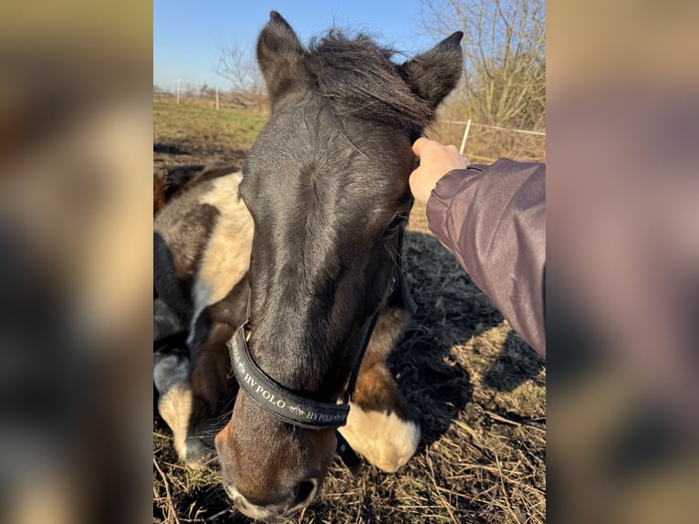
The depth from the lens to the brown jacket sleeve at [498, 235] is 586 mm.
